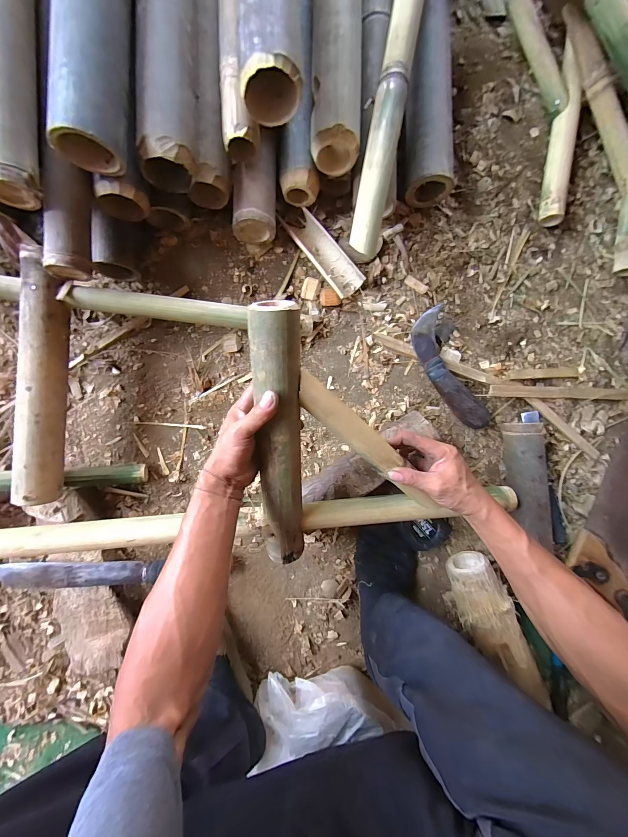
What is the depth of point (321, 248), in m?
0.518
